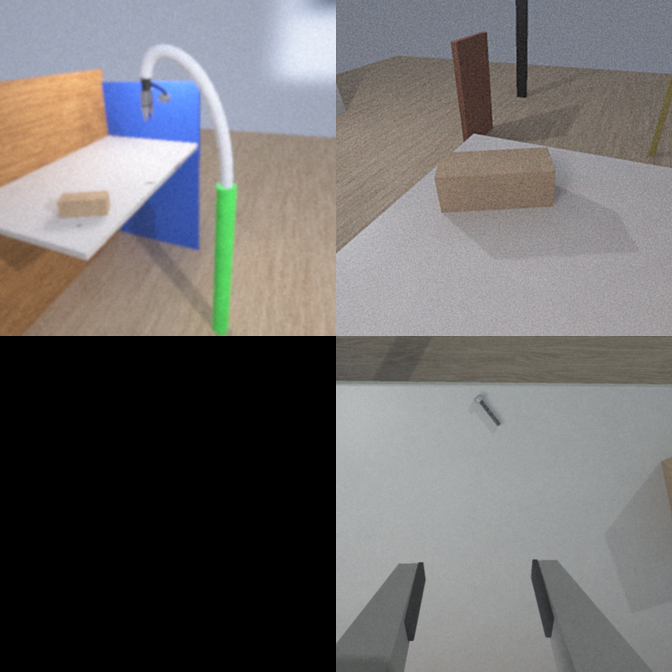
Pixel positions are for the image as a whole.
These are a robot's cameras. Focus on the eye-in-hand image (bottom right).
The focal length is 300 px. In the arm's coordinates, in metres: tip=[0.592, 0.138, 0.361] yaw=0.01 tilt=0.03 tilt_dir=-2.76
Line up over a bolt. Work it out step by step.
Bolt: pixel (486, 409)
Going straight down, the gripper lands at: (481, 403)
Offset right in the picture ≈ 0.007 m
Offset up in the picture ≈ -0.007 m
Picture right, in the arm's axes = (cos(yaw), sin(yaw)) = (cos(0.01), sin(0.01)) = (1.000, 0.010)
Picture up, in the arm's axes = (-sin(yaw), cos(yaw)) = (-0.010, 1.000)
Move = offset right × picture right + offset up × picture up = 0.007 × (1.000, 0.010) + (-0.007) × (-0.010, 1.000) = (0.007, -0.007) m
Target = tip + move = (0.592, 0.138) + (0.007, -0.007) = (0.599, 0.131) m
Length of the move = √(0.007² + (-0.007)²) = 0.010 m
Lined up to begin with (within 0.02 m)? 0.010 < 0.02, so yes
